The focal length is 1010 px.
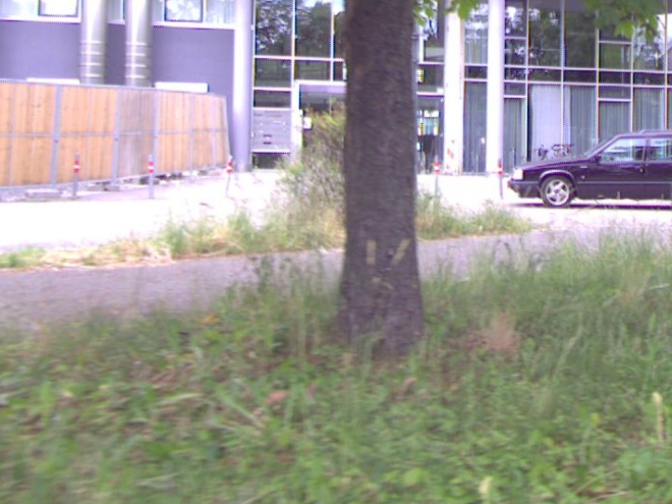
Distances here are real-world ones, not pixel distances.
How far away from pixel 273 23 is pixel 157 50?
36.7ft

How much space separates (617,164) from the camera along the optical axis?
1816cm

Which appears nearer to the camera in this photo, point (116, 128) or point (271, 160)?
point (116, 128)

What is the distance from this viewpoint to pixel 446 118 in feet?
107

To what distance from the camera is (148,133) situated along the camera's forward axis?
2408 centimetres

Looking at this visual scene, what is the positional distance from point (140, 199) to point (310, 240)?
1633 centimetres

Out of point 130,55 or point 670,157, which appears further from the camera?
point 130,55

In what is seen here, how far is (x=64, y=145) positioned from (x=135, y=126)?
268 centimetres

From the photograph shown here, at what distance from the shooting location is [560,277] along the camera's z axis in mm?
7478

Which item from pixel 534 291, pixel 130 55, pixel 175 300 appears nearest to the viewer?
pixel 534 291

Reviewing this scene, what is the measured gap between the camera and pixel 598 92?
33144 mm

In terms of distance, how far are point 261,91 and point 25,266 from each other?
31.1m

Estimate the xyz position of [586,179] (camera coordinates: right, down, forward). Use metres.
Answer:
(4.67, -1.27, 18.30)

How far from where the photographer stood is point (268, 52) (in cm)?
3968

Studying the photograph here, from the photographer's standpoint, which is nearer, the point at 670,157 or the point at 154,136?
the point at 670,157

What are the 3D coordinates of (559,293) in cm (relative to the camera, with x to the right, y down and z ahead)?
(155, 28, 690)

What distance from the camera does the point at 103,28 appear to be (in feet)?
101

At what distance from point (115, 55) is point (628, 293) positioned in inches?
1079

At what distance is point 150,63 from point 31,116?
12.3m

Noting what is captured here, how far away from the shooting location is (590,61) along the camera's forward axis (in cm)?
3708

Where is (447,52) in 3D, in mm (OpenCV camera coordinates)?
(3663, -6301, 32566)

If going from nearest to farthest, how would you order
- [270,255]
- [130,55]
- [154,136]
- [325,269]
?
1. [325,269]
2. [270,255]
3. [154,136]
4. [130,55]

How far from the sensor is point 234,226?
36.5 ft
